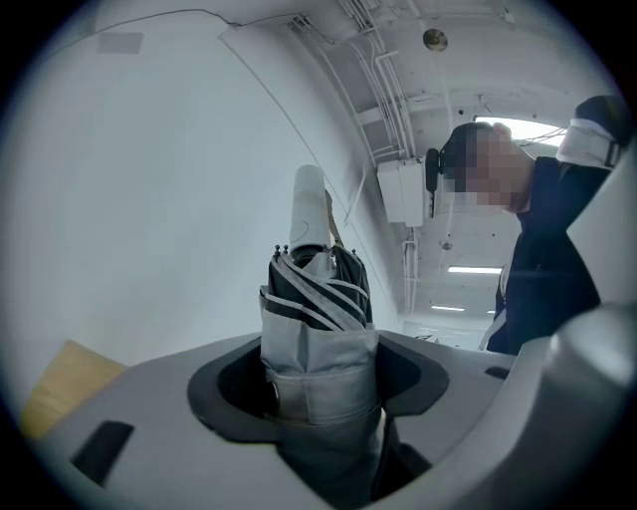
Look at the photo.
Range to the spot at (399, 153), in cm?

146 cm

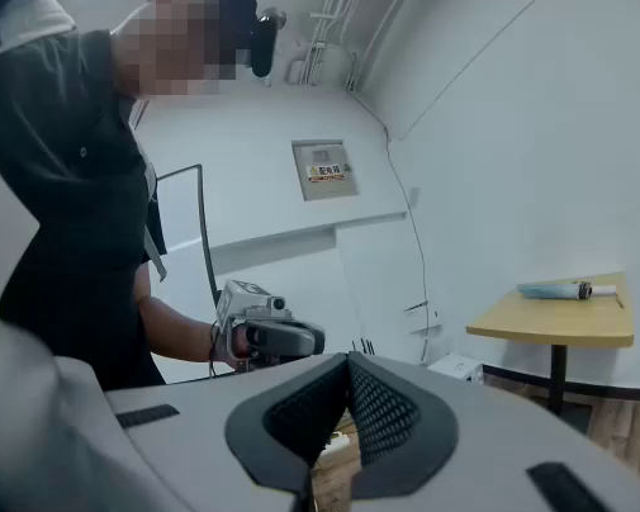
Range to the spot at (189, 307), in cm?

104 cm

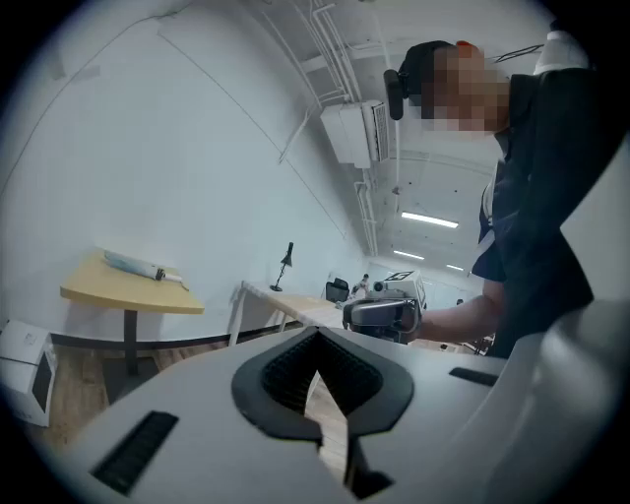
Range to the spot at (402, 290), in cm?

25 cm

